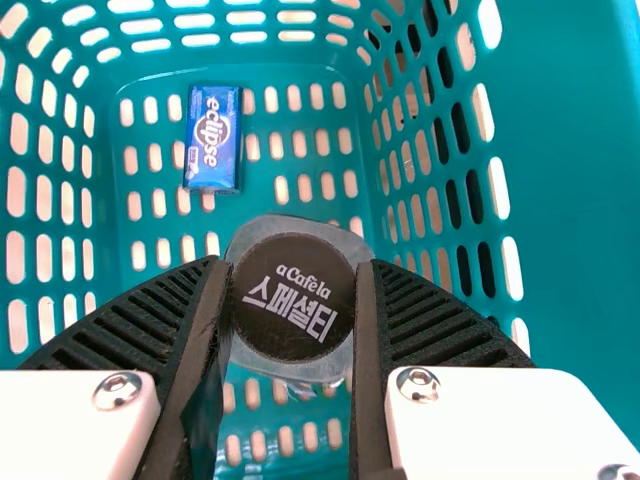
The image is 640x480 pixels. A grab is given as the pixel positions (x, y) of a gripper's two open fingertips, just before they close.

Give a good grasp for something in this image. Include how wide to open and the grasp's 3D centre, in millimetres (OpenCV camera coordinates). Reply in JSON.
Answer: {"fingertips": [[174, 141], [257, 144]], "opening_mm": 61, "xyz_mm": [-77, -67, 288]}

